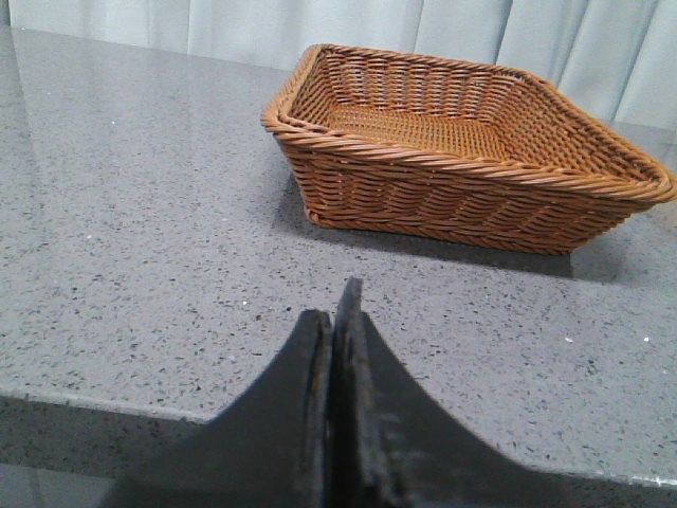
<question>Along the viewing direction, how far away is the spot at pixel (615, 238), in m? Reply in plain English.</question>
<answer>Seen from the camera, the spot at pixel (615, 238) lies at a depth of 0.379 m.</answer>
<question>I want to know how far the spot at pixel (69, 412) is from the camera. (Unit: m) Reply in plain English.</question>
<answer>The distance from the camera to the spot at pixel (69, 412) is 0.184 m.</answer>
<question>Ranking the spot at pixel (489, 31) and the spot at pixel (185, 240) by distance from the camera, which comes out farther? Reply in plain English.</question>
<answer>Of the spot at pixel (489, 31) and the spot at pixel (185, 240), the one with the larger depth is the spot at pixel (489, 31).</answer>
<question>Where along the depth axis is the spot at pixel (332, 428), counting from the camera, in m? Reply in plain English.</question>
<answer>The spot at pixel (332, 428) appears at a camera distance of 0.097 m.</answer>
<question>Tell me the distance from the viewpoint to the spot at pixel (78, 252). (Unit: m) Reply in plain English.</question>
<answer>The spot at pixel (78, 252) is at a depth of 0.265 m.</answer>
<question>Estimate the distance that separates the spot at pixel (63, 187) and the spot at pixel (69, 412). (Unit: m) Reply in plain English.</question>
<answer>The direct distance between the spot at pixel (63, 187) and the spot at pixel (69, 412) works out to 0.186 m.</answer>
